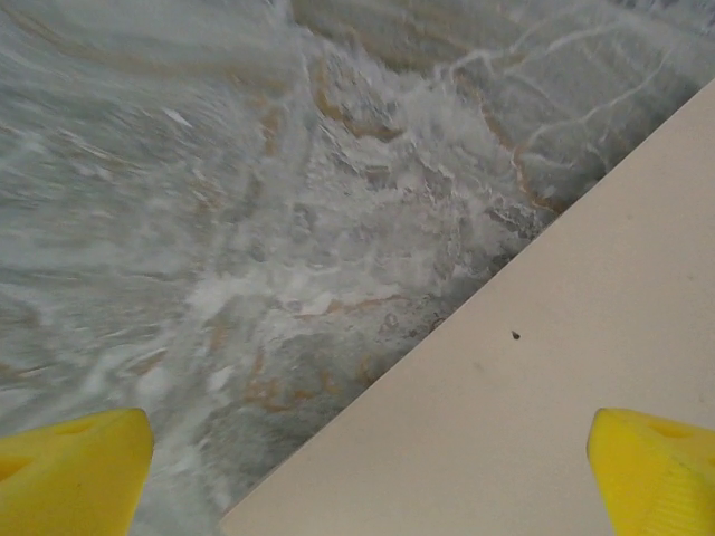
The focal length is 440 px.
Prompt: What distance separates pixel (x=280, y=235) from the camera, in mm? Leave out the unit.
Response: 187

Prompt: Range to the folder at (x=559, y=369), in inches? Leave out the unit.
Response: 6.9

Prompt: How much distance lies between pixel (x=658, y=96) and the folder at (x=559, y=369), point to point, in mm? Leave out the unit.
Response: 162

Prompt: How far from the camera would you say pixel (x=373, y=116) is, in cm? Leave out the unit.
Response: 20.4

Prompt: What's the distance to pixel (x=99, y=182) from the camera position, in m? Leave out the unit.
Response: 0.181

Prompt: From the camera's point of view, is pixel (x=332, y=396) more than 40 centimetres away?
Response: no

